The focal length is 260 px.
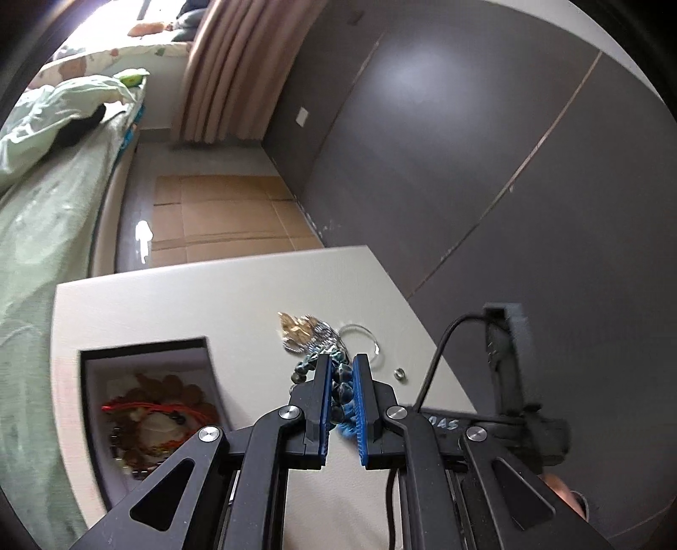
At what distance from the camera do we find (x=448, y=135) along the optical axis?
0.555 metres

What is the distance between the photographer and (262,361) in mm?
223

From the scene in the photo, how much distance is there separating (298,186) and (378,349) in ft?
3.498

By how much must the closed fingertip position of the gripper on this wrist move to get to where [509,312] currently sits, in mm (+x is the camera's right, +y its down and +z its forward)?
(120, -22, 26)

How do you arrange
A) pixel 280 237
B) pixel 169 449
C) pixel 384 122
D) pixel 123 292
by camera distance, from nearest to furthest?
pixel 169 449
pixel 123 292
pixel 384 122
pixel 280 237

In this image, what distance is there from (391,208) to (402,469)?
0.775m

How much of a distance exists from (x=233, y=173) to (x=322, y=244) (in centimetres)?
61.5

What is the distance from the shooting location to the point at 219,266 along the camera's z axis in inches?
10.31

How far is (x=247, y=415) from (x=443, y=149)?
0.714 metres

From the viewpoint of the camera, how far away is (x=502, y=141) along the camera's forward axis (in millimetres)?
447

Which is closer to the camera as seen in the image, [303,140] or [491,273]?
[491,273]

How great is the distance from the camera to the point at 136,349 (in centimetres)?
13.0

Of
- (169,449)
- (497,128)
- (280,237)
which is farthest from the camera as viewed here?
(280,237)

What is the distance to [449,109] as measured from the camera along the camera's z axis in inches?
20.73

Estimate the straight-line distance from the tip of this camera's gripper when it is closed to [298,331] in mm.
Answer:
130

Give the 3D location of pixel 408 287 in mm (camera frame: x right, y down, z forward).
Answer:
(203, -19, 759)

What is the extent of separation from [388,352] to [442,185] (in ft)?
1.713

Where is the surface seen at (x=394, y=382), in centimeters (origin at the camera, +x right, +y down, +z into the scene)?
(5.8, 9.5, 26.7)

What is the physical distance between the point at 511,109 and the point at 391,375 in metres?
0.645

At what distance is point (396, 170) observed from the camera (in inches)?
28.05

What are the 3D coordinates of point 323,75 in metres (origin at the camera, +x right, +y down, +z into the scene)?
(-0.074, -0.990, 0.872)

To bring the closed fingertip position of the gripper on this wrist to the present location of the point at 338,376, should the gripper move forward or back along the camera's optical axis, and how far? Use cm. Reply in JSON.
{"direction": "back", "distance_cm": 2.1}

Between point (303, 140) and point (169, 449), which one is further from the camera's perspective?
point (303, 140)

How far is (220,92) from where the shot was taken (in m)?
0.916

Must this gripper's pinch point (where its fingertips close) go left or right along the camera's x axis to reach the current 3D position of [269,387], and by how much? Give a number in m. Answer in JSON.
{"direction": "left", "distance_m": 0.061}

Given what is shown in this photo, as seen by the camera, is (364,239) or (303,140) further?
(303,140)

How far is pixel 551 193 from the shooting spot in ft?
1.279
